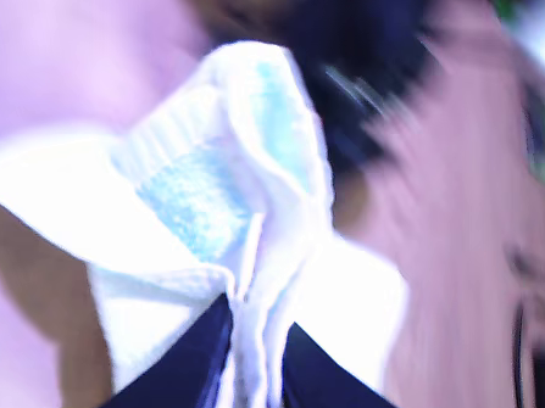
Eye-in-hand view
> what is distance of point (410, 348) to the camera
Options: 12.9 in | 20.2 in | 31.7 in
12.9 in
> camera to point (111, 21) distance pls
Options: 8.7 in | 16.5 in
8.7 in
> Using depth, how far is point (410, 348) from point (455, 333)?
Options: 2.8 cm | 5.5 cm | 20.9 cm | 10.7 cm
5.5 cm
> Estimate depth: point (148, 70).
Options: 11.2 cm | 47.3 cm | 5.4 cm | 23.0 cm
23.0 cm
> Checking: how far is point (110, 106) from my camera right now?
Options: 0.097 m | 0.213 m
0.213 m
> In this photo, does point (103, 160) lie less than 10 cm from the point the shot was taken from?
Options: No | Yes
No
